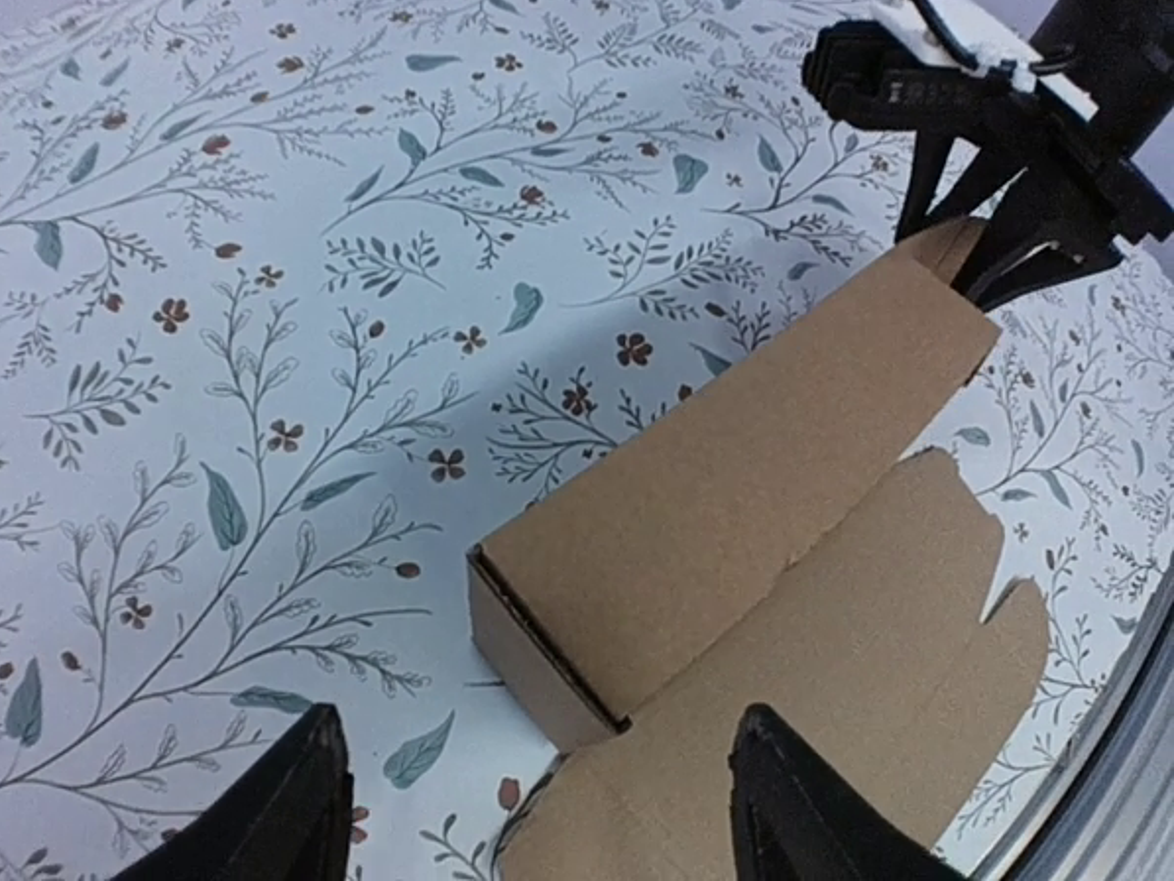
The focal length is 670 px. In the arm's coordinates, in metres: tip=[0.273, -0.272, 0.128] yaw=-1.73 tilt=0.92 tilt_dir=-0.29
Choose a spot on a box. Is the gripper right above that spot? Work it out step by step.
Box: pixel (752, 551)
Going straight down, the gripper lands at: (476, 730)
Offset right in the image ≈ 0.053 m
Offset up in the image ≈ 0.040 m
Image right, in the arm's axes = (cos(yaw), sin(yaw)) = (cos(-1.73), sin(-1.73)) = (-0.159, -0.987)
Image up, in the arm's axes = (-sin(yaw), cos(yaw)) = (0.987, -0.159)
Move = offset right × image right + offset up × image up = 0.053 × (-0.159, -0.987) + 0.040 × (0.987, -0.159) = (0.031, -0.059) m
Goal = tip + move = (0.273, -0.272) + (0.031, -0.059) = (0.304, -0.331) m
Distance to move = √(0.031² + (-0.059)²) = 0.067 m
Lined up (within 0.02 m)? 0.067 ≥ 0.02, so no
